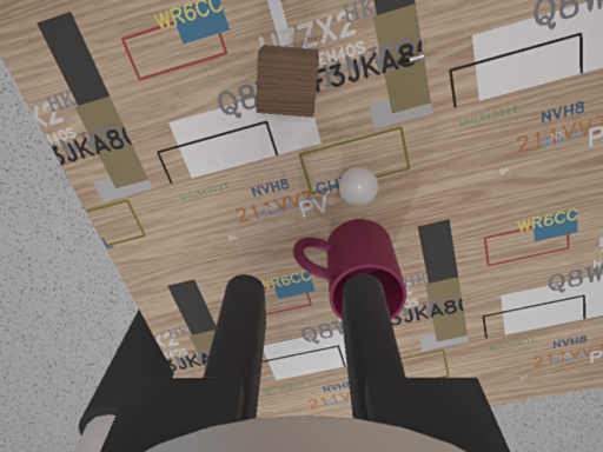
(1) Looking at this photo, what's the depth of the point at (47, 167)? Reply in plain English.
Solution: The distance between the camera and the point at (47, 167) comes out to 114.2 cm.
(2) How far away does the block seen at (286, 80) sit from the point where this was shot? Reply in plain English.
Solution: As far as I can tell, the block seen at (286, 80) is 35.7 cm from the camera.
(3) What is the depth value of the ball seen at (358, 186)? Reply in plain English.
Solution: The camera sees the ball seen at (358, 186) at a depth of 40.9 cm.
(4) Along the viewing direction, how far away is the mug seen at (355, 253)? Reply in plain English.
Solution: Looking through the camera, the mug seen at (355, 253) is about 40.5 cm away.
(5) Estimate depth: the bolt seen at (411, 59). Reply in plain English.
Solution: The camera is separated from the bolt seen at (411, 59) by 38.6 cm.
(6) Can you tell how far the point at (17, 318) is from the camera? Reply in plain English.
Solution: From the viewpoint of this photo, the point at (17, 318) is 135.7 cm away.
(7) Find the real distance, not the image one, between the mug seen at (355, 253) and the bolt seen at (411, 59). Reply in plain English.
Solution: The distance from the mug seen at (355, 253) to the bolt seen at (411, 59) is 16.8 cm.
(8) From the camera, how far is the point at (28, 139)? Reply in plain English.
Solution: The distance between the camera and the point at (28, 139) comes out to 111.0 cm.
